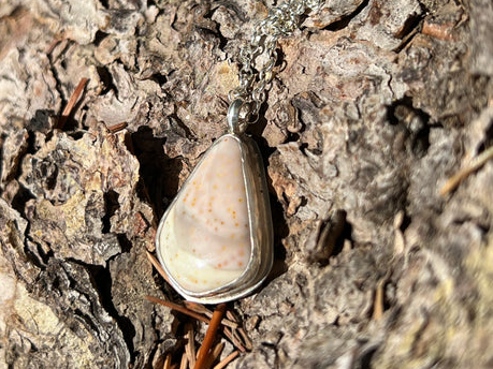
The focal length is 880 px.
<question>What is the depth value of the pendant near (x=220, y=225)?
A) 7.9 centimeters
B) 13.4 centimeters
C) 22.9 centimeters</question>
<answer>B</answer>
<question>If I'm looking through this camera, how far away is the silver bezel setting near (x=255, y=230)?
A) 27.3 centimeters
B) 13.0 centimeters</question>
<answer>B</answer>
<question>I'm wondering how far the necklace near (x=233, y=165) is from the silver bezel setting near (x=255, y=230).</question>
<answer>1.0 centimeters</answer>
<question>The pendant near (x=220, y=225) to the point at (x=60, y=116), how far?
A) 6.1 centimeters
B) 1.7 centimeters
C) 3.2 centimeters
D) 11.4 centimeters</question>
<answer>C</answer>
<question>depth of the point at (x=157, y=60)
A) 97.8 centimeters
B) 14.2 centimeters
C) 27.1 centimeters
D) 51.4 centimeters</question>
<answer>B</answer>
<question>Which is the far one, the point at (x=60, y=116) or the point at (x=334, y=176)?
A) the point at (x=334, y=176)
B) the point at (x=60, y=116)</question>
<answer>B</answer>
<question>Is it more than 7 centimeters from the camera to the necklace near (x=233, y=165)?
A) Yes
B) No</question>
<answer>A</answer>
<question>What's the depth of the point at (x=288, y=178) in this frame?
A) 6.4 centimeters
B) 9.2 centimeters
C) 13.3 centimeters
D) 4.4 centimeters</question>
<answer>C</answer>
